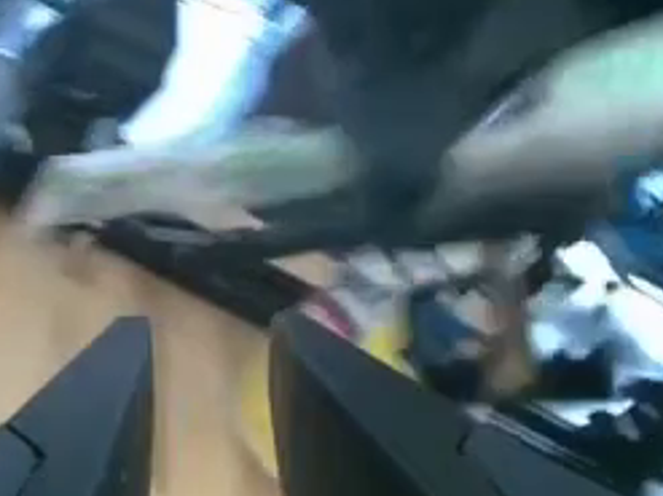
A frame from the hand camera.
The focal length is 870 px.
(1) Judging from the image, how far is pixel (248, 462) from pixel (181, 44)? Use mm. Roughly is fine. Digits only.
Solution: 276
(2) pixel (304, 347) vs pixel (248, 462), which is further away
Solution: pixel (248, 462)
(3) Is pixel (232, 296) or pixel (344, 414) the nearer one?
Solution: pixel (344, 414)
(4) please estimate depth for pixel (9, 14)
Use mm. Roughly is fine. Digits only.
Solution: 2434
